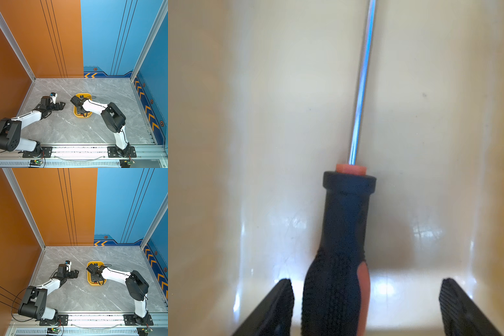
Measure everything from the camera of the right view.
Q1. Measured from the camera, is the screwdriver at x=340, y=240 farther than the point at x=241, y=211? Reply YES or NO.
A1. NO

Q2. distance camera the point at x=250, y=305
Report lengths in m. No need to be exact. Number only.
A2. 0.13

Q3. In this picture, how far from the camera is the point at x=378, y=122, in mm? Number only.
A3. 114

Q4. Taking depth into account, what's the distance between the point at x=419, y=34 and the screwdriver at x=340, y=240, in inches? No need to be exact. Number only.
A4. 4

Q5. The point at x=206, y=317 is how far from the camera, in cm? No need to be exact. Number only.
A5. 11

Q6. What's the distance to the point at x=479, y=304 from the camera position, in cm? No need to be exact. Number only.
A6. 11

